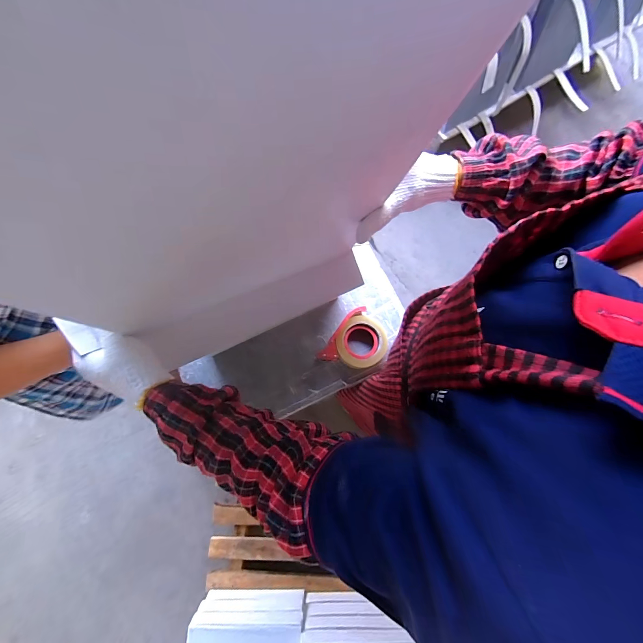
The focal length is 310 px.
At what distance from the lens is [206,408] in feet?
1.035

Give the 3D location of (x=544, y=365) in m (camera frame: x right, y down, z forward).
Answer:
(0.120, 0.024, 0.165)

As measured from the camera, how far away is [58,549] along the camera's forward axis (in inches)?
43.17

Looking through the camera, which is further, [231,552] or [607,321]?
[231,552]

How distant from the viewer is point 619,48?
1.380 metres

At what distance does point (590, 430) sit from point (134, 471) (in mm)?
1375

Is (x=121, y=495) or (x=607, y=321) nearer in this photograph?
(x=607, y=321)

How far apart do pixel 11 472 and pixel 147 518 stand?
0.537 meters

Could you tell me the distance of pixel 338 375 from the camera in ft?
2.154

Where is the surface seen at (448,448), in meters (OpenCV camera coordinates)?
(0.074, 0.075, 0.179)

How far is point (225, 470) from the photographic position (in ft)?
0.952

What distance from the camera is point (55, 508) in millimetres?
1124

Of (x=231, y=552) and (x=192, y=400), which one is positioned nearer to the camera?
(x=192, y=400)

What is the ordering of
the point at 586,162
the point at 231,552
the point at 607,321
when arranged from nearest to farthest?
1. the point at 607,321
2. the point at 586,162
3. the point at 231,552

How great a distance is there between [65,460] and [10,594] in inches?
17.68

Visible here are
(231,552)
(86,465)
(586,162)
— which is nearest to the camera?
(586,162)

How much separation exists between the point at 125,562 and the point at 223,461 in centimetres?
124.6

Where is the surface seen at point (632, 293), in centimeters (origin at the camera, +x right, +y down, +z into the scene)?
(15.0, -1.3, 14.8)

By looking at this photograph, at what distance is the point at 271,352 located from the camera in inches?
25.97

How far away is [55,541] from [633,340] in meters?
1.658

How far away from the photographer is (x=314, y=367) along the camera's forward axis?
65.9 cm

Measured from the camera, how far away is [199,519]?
1.128 m

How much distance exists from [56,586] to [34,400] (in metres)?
1.076
